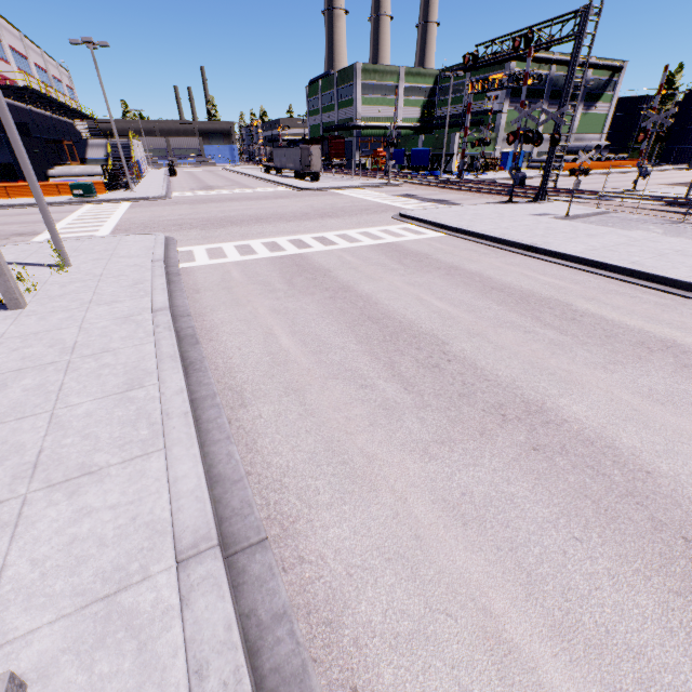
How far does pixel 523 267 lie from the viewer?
415 inches

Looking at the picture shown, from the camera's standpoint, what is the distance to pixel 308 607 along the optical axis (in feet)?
9.06

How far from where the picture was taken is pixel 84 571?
277 centimetres

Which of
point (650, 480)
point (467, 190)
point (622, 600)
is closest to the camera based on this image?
point (622, 600)

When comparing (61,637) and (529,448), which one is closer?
(61,637)

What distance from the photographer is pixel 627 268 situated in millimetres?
9500

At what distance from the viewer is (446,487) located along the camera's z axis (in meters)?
3.73

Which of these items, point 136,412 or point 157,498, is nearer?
point 157,498

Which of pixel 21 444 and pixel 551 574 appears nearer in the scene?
pixel 551 574

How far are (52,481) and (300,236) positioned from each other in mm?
12923

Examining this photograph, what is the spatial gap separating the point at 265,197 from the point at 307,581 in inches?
1148

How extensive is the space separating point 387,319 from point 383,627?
555 centimetres

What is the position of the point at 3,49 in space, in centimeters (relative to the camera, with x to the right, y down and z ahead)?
(-3313, -2874, 3350)

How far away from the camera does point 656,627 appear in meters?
2.62

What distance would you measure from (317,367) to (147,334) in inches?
128

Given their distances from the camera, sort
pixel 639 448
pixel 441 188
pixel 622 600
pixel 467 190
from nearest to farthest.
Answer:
pixel 622 600
pixel 639 448
pixel 467 190
pixel 441 188

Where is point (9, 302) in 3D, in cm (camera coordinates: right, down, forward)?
(-715, -93, 735)

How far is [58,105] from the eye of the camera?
3822 cm

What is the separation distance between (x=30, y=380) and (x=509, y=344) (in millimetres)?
7841

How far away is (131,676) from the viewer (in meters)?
2.21

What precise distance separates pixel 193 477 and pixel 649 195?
30.9 m

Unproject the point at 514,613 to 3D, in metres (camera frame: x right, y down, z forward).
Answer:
(1.32, 2.09, 2.71)

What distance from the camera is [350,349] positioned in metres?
6.32
